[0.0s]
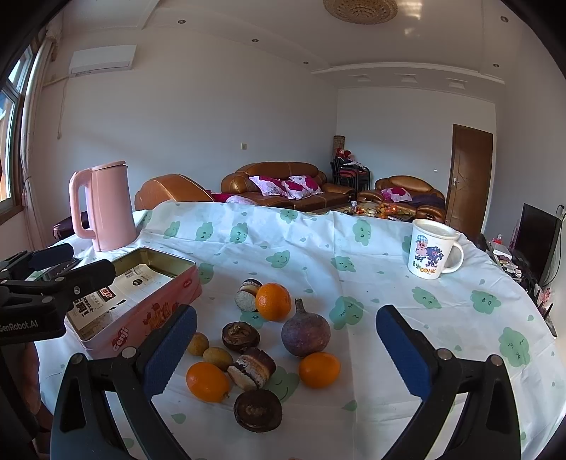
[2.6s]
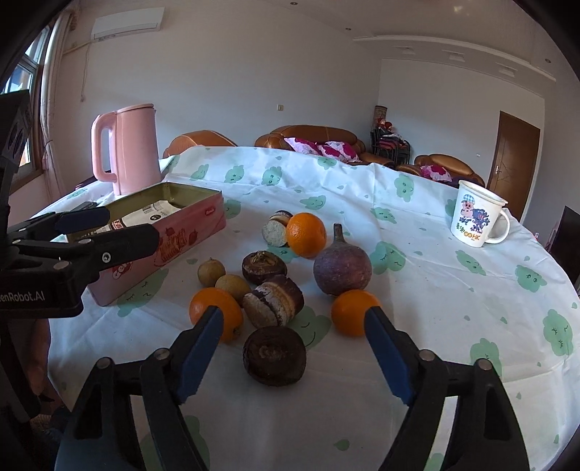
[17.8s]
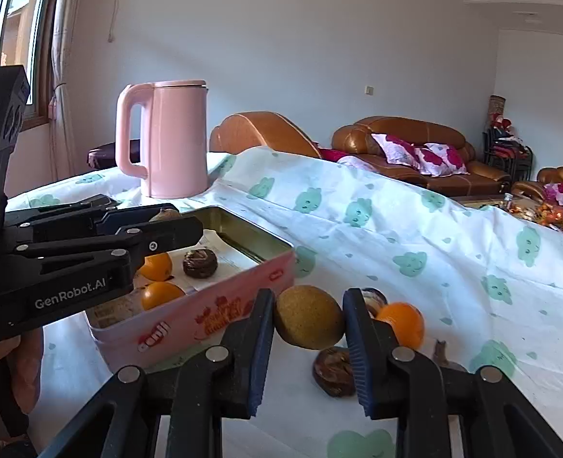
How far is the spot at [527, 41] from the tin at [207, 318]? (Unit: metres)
5.20 metres.
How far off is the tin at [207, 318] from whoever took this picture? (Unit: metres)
0.22 metres.
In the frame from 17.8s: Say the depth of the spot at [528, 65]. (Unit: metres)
2.70 metres.
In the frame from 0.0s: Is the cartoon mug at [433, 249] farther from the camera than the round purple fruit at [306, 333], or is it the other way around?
The cartoon mug.
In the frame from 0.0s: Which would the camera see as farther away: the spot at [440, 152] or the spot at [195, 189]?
The spot at [440, 152].
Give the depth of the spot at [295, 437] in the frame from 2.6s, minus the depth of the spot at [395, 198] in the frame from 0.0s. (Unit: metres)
-3.02 metres.
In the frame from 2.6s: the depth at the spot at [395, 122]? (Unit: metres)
3.68 metres.
